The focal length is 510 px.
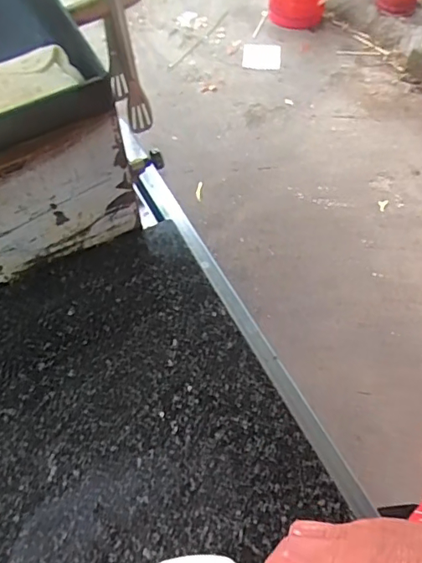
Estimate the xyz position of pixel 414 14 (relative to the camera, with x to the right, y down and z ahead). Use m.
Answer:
(0.805, -1.056, 2.046)

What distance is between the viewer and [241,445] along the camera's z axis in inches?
17.96

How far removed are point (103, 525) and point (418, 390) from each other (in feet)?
3.51

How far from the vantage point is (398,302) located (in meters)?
1.44

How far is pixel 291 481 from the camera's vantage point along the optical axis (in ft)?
1.44

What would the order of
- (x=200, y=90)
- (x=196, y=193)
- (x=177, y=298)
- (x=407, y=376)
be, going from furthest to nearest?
(x=200, y=90) > (x=196, y=193) > (x=407, y=376) > (x=177, y=298)

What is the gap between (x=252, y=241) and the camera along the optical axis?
1.52 meters

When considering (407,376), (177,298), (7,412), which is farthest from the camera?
(407,376)

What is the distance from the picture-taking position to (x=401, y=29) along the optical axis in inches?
79.37

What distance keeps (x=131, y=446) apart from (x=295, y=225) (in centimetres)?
119.3

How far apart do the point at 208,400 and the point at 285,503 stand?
0.11 metres

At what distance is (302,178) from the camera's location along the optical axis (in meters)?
1.69

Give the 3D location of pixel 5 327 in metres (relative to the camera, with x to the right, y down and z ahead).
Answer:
(-0.216, 0.048, 0.524)

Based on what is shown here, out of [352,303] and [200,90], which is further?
[200,90]

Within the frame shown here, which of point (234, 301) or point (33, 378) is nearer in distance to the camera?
point (33, 378)

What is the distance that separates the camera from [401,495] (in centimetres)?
116.0

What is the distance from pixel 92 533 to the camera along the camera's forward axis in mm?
419

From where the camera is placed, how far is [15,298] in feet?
1.78

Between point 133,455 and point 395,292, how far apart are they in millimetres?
1176

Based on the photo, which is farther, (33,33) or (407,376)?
(407,376)

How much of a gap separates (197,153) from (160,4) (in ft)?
2.48

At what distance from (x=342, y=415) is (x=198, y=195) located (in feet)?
2.61

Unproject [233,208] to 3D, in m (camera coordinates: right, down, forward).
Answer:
(0.069, -0.231, 1.604)
